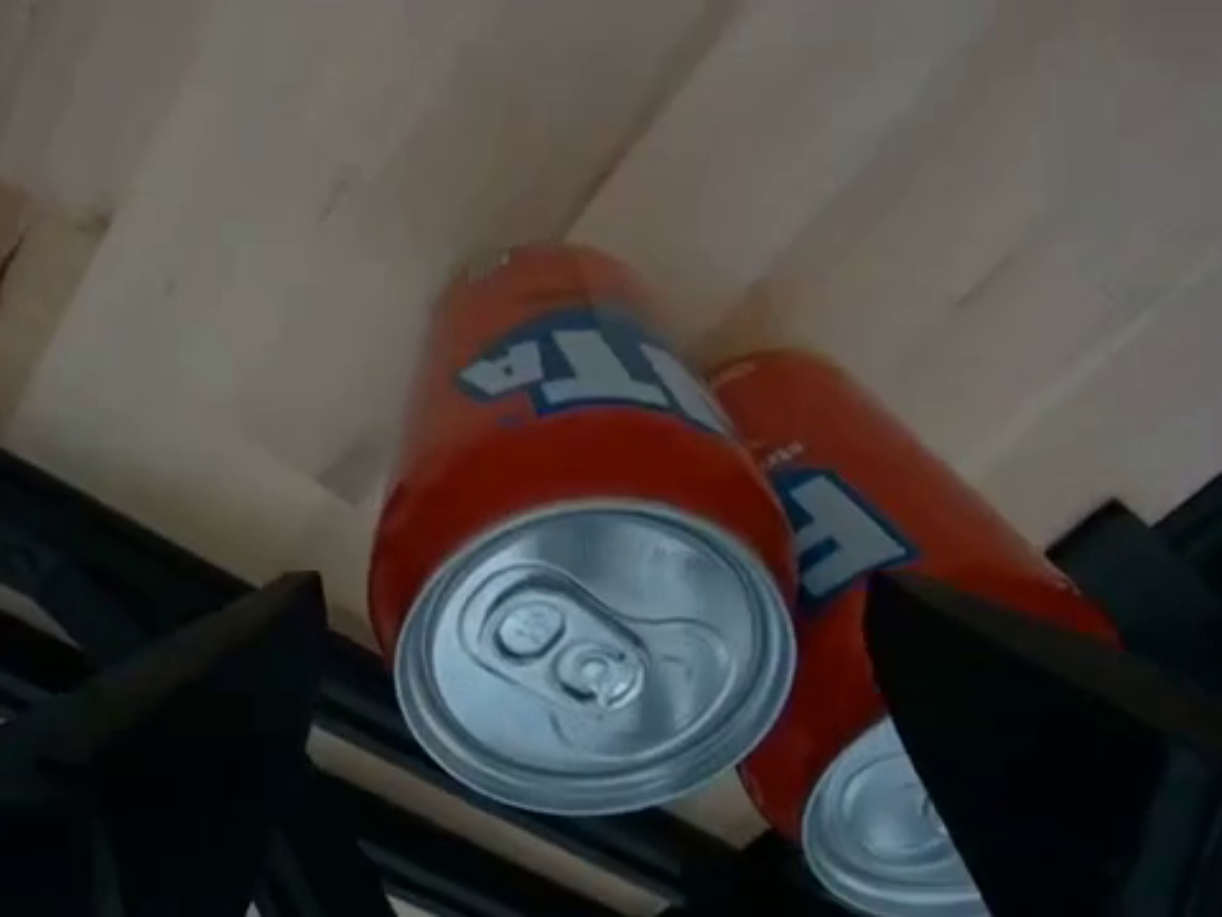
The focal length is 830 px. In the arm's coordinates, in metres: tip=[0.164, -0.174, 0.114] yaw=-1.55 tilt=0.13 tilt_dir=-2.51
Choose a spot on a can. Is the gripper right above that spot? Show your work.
Can: pixel (584, 548)
Spot straight below the gripper: (588, 612)
Error right in the picture ≈ -0.001 m
Error up in the picture ≈ 0.008 m
Picture right, in the arm's axes = (cos(yaw), sin(yaw)) = (cos(-1.55), sin(-1.55)) = (0.021, -1.000)
Picture up, in the arm's axes = (-sin(yaw), cos(yaw)) = (1.000, 0.021)
Move = error right · picture right + error up · picture up = -0.001 · (0.021, -1.000) + 0.008 · (1.000, 0.021) = (0.008, 0.001) m
Target = tip + move = (0.164, -0.174) + (0.008, 0.001) = (0.172, -0.173) m
Distance to move = √(0.008² + 0.001²) = 0.008 m
Lined up (within 0.02 m)? 0.008 < 0.02, so yes
